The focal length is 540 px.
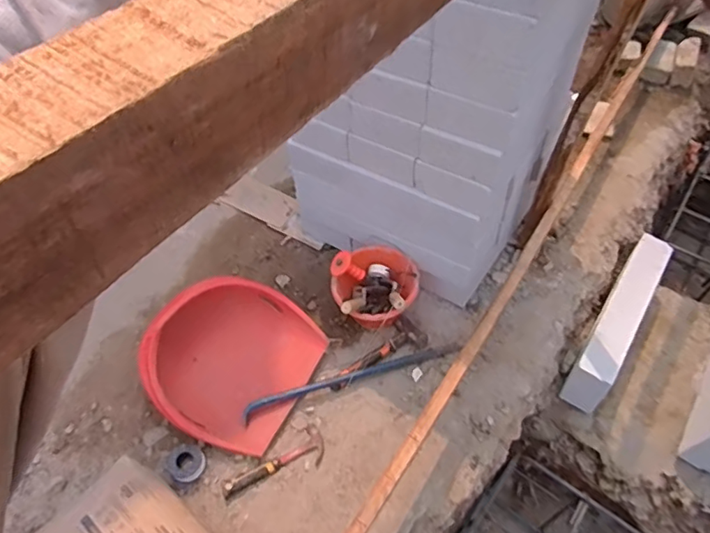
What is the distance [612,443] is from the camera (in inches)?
67.94

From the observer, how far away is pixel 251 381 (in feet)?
5.222

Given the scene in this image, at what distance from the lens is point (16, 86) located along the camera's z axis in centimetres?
14.4

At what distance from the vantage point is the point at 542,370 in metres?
1.588

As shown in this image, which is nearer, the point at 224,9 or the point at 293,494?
the point at 224,9

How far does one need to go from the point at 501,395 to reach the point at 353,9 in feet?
4.802

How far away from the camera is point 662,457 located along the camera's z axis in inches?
63.33

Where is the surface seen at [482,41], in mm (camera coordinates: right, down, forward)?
(252, -446, 1079)

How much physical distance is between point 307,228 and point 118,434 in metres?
0.865

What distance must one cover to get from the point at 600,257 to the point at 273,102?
1.885 m

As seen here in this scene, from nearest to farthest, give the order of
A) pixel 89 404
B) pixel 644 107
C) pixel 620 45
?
pixel 620 45, pixel 89 404, pixel 644 107

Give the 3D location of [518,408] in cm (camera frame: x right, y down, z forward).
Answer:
(46.4, 40.2, 154.3)

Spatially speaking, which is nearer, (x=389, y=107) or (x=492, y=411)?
(x=389, y=107)

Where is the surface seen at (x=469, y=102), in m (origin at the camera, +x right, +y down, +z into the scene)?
(0.251, -0.362, 1.198)

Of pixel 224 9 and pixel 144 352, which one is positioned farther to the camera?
pixel 144 352

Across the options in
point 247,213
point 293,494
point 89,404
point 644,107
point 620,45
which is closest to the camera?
point 620,45

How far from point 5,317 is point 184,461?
1.387m

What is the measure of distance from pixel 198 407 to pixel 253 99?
1512 mm

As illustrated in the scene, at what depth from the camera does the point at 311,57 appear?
0.688 ft

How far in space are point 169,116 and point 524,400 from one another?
5.109 ft

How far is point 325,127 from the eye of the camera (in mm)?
1475

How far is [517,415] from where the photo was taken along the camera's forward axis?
154.8cm

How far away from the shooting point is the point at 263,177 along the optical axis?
202.8 centimetres
